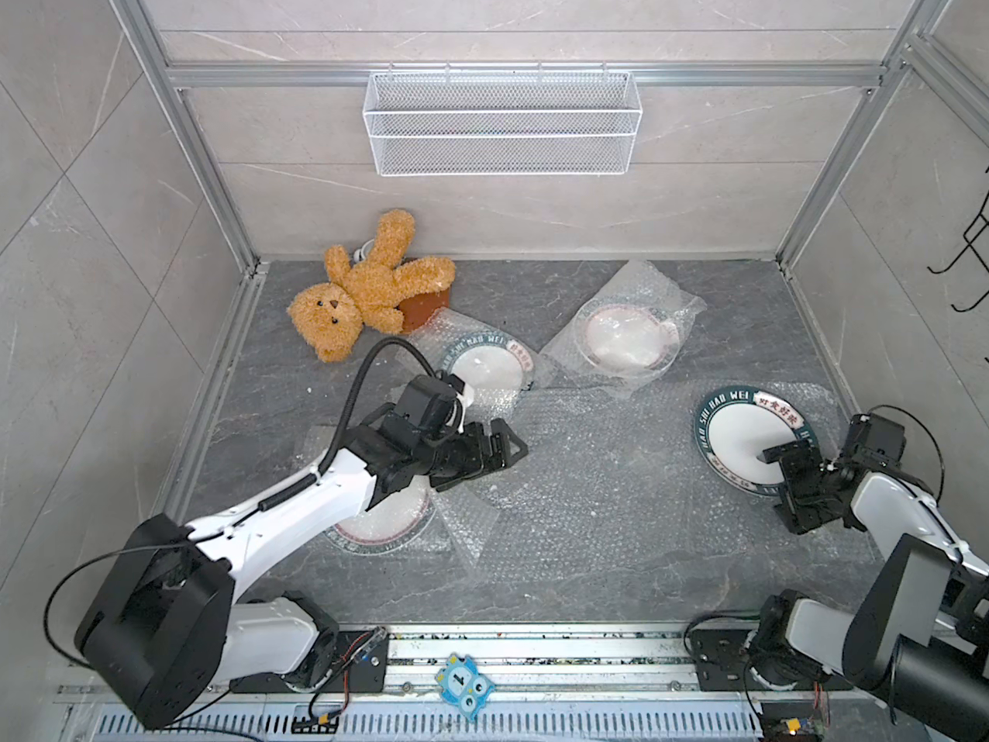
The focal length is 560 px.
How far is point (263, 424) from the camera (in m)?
0.981
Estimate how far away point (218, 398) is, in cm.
104.0
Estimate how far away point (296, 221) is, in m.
1.193
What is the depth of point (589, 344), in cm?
106.5
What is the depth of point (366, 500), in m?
0.585
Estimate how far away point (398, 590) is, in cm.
81.1
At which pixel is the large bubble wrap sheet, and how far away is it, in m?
(618, 484), 0.906 m
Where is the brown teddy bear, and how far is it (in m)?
(330, 319), 1.023 m
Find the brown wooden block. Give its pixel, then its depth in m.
(416, 309), 1.101 m
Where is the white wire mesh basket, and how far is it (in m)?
(433, 129), 0.957 m
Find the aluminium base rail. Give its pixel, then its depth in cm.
(602, 683), 74.1 cm
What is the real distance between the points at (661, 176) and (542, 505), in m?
0.653
